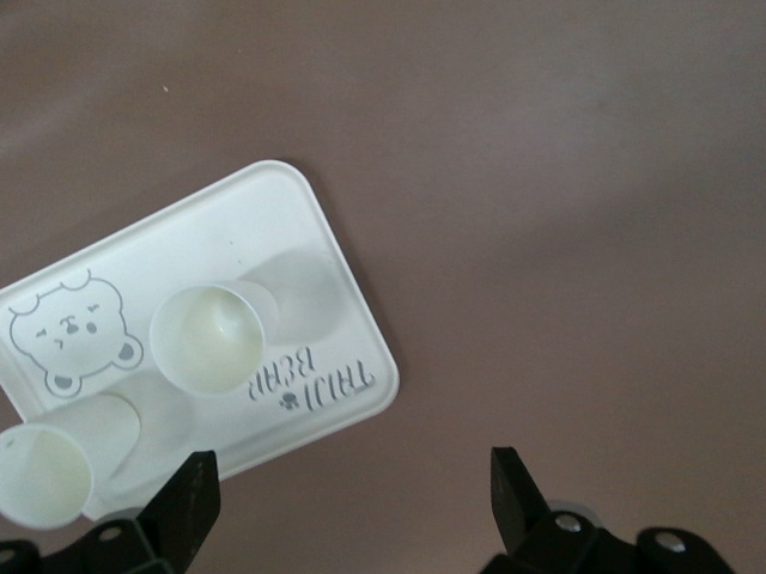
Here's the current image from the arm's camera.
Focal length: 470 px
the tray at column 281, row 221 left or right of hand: Left.
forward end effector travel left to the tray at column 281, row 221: 8.5 inches.
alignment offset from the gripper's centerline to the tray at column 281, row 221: 2.7 inches to the left, 3.5 inches up.
